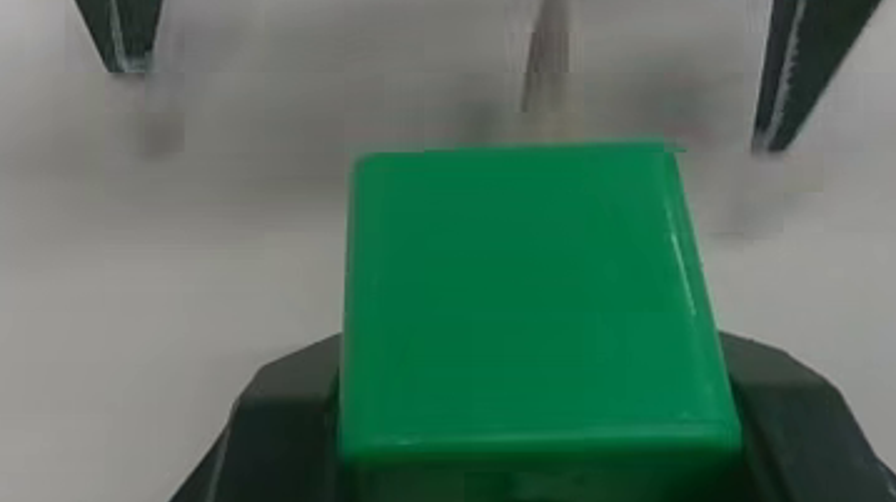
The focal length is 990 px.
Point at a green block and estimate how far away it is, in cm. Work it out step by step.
Location: (532, 360)
Edges: (343, 370), (719, 357)
Span in the image = √((719 − 343)² + (370 − 357)²) = 376 px
Physical span ≈ 2.8 cm
Distance = focal length × physical span ÷ span in the image = 990 × 2.8 ÷ 376 = 7.4 cm
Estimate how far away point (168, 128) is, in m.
0.13
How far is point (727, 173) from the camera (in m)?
0.12
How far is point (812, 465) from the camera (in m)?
0.07
